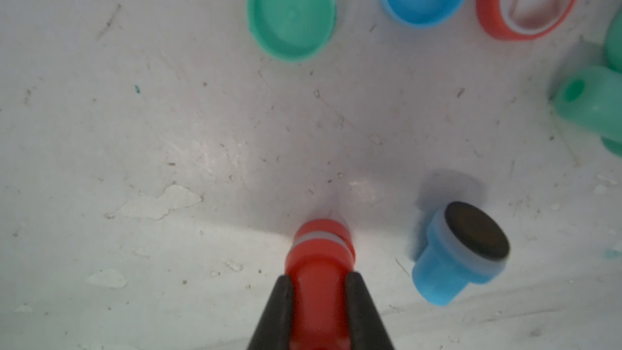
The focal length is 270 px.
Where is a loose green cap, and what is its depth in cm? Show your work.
Location: (290, 9)
Endpoints: (246, 14), (335, 3)
Span in pixels = sqrt((335 - 246)^2 + (14 - 3)^2) = 90 px
Physical span: about 2.7 cm
Depth = focal length * physical span / span in pixels = 270 * 2.7 / 90 = 8.1 cm
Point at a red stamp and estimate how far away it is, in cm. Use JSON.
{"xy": [320, 258], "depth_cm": 8.9}
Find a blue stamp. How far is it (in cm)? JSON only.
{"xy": [455, 254], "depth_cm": 9.5}
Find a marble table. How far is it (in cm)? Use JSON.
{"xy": [106, 111], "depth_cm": 9.5}
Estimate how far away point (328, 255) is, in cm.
8.9
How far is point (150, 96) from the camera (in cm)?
9.3
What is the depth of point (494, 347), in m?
0.142
